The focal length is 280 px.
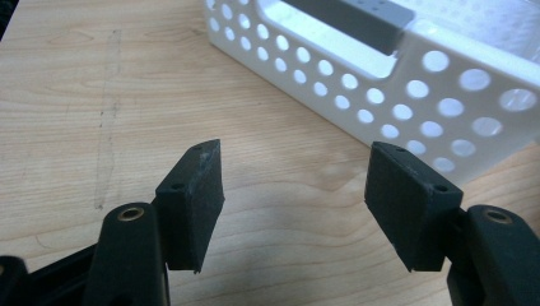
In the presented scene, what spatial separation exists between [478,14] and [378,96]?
0.20 m

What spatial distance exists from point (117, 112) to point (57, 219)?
7.0 centimetres

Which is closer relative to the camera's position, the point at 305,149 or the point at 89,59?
the point at 305,149

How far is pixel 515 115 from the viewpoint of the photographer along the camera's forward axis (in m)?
0.10

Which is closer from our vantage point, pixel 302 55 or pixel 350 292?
pixel 350 292

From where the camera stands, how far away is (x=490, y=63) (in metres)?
0.09

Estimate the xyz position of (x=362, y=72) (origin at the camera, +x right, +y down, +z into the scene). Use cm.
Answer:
(4.5, -3.9, 13.3)

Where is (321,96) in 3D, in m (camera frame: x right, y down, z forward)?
(0.031, -0.033, 0.163)

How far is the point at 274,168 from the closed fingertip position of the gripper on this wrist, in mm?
42

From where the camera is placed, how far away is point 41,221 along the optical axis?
0.13m

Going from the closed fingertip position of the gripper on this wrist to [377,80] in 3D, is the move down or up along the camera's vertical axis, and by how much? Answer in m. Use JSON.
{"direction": "up", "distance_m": 0.040}

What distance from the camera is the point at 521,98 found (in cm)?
9.3

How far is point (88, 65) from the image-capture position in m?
0.19

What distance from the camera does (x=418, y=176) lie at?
0.239 feet

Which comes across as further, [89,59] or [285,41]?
[89,59]

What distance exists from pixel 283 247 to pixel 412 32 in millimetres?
103

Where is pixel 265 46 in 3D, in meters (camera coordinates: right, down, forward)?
(-0.002, -0.065, 0.168)

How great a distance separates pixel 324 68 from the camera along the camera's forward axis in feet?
0.48

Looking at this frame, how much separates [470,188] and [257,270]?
126mm

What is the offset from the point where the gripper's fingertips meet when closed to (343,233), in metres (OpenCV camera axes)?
(0.026, 0.033, 0.023)

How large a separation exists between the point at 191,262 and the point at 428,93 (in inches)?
4.41

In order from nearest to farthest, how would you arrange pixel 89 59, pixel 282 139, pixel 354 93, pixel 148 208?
1. pixel 148 208
2. pixel 354 93
3. pixel 282 139
4. pixel 89 59

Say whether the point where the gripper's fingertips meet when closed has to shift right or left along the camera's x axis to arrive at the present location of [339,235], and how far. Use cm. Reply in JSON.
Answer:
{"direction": "right", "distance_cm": 2.4}

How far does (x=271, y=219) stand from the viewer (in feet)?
0.45

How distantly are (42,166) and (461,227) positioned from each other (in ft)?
0.62

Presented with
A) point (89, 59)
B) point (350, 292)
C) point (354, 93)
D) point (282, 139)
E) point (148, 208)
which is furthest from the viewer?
point (89, 59)

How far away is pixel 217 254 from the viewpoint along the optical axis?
127mm
